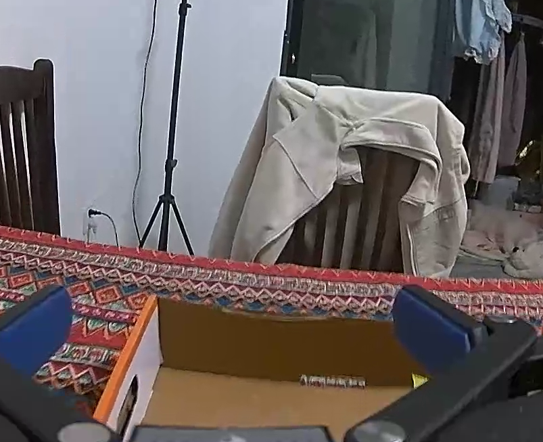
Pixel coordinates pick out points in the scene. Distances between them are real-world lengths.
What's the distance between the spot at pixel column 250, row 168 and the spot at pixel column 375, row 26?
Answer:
Roughly 1.12 metres.
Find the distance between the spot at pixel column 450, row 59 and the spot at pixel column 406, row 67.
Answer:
That's roughly 0.19 metres.
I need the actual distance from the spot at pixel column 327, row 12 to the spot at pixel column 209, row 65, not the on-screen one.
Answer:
Somewhere around 0.56 metres.
